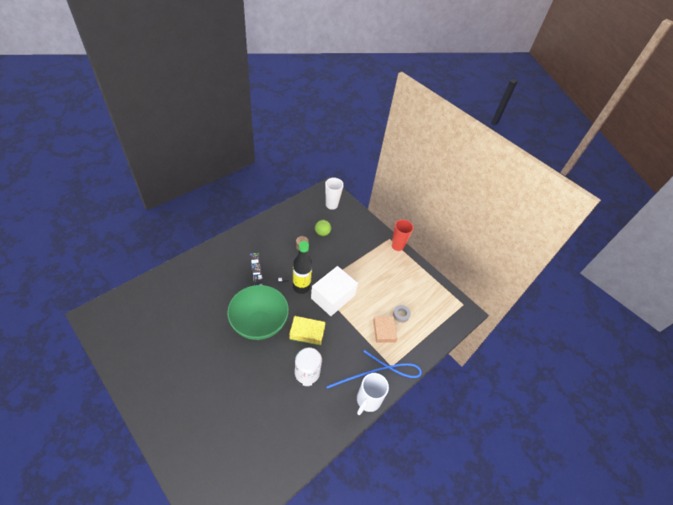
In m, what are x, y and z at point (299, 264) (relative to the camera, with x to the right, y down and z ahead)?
(-0.115, 0.038, 1.328)

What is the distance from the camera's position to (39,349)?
7.100 ft

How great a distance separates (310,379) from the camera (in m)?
1.212

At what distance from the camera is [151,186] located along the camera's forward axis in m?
2.681

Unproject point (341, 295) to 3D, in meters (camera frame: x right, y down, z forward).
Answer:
(0.015, 0.137, 1.367)

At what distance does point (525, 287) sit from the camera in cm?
171.0

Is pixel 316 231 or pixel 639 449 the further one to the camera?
pixel 639 449

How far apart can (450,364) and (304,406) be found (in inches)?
52.84

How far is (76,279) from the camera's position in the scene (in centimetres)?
243.0

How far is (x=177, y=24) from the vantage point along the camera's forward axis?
214.0cm

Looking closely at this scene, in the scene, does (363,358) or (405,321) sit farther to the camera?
(405,321)

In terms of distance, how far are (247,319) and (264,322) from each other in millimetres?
55

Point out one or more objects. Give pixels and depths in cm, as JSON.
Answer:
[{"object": "box", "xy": [334, 290], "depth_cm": 137.4}, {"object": "mug", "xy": [373, 389], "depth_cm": 126.3}]

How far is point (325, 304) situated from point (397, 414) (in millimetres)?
1057

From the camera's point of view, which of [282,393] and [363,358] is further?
[363,358]

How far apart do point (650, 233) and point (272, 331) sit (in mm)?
2233

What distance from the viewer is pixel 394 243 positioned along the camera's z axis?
5.180 feet

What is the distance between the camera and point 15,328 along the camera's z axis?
7.282 feet
